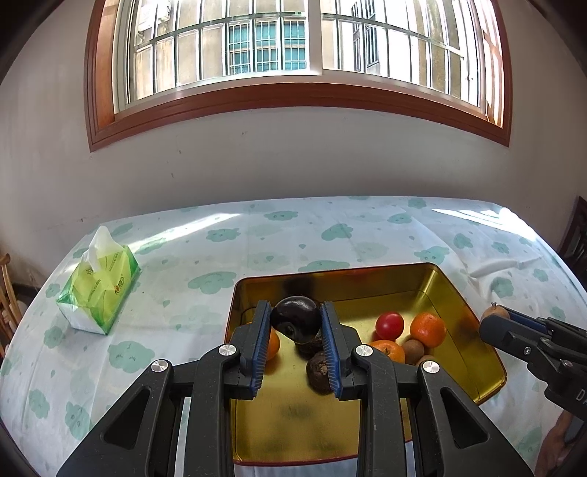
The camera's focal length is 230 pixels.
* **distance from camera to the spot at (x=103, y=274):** 222 mm
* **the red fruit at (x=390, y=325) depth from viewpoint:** 201 mm
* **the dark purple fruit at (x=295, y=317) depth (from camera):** 111 mm
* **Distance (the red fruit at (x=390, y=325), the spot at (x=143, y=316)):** 293 mm
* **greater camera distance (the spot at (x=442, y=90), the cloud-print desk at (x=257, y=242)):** the spot at (x=442, y=90)
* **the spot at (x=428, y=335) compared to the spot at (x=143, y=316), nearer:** the spot at (x=428, y=335)
